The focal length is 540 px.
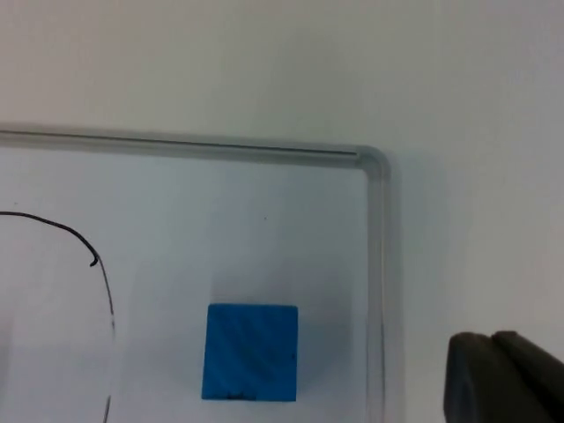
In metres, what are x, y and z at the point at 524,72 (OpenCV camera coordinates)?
(0.180, -0.114, 0.401)

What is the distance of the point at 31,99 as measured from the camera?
0.378m

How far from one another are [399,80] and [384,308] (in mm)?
170

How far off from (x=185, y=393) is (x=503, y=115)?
289mm

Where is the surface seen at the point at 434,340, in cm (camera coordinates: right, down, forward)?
(9.6, 7.1, 33.8)

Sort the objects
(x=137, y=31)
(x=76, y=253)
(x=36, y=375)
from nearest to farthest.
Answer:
(x=36, y=375), (x=76, y=253), (x=137, y=31)

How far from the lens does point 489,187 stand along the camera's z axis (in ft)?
1.219

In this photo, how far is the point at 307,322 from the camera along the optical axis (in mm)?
334

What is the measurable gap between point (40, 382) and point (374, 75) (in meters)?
0.301

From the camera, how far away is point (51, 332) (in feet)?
1.069

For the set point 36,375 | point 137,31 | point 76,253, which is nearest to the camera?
point 36,375

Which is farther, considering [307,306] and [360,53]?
[360,53]

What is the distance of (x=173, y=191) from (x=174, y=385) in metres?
0.123

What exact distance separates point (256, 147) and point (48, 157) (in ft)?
0.453

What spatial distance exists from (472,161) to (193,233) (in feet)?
0.653

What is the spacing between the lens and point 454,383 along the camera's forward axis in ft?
0.376

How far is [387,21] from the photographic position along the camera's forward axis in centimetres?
41.1

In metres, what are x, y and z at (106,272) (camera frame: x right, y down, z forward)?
(-0.109, 0.029, 0.338)

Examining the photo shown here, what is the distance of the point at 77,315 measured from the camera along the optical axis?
1.080ft

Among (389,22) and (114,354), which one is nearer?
(114,354)

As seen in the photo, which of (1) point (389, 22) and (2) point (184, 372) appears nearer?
(2) point (184, 372)

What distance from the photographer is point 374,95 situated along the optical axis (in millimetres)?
391

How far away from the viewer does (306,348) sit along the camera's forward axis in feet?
1.080
